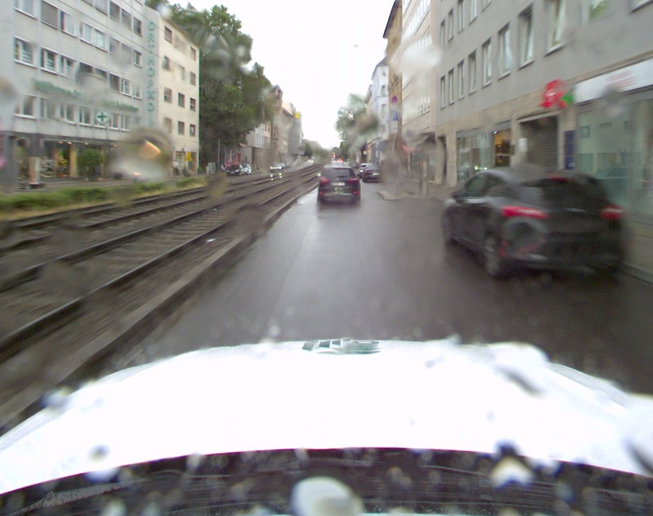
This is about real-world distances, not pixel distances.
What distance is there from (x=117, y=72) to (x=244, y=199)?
2835 centimetres

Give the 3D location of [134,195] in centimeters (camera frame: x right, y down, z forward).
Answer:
(-804, -265, 1959)

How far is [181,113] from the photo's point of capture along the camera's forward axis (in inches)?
2060

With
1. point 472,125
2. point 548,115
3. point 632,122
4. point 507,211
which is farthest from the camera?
point 472,125

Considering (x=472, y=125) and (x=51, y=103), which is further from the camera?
(x=51, y=103)

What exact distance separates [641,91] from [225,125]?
62.6 meters

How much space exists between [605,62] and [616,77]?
2.22 ft

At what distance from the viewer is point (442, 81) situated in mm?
27069

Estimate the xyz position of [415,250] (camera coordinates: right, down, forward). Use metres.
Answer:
(1.57, -0.17, 8.33)

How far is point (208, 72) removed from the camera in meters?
71.7

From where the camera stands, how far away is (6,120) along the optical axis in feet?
89.8

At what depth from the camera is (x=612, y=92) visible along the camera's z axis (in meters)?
9.87

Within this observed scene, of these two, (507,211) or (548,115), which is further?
(548,115)

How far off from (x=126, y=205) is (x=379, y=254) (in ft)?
37.2

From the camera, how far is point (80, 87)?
3435cm

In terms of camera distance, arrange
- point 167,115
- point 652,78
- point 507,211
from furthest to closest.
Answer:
point 167,115, point 652,78, point 507,211

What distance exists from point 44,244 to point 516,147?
14.1 meters

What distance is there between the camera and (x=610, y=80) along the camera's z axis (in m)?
9.88

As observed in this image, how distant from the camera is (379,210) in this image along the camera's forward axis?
14.7 m

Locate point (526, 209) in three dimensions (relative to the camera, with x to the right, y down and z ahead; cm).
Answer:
(252, -62, 581)

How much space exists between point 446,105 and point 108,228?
20622mm

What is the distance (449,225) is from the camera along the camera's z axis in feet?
27.5

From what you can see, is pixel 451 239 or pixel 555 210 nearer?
pixel 555 210
